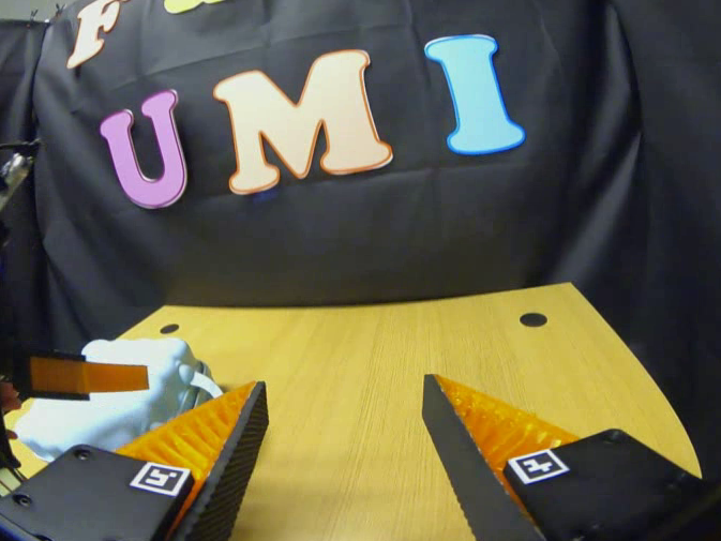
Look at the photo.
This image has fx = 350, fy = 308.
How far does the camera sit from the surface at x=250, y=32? 62.9 cm
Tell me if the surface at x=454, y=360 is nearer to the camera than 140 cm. Yep
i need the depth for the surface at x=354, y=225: 76.5 cm
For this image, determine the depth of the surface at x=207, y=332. 79.0 cm
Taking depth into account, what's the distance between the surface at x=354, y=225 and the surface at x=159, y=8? 97.7 cm
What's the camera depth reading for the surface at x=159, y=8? 59.1 cm
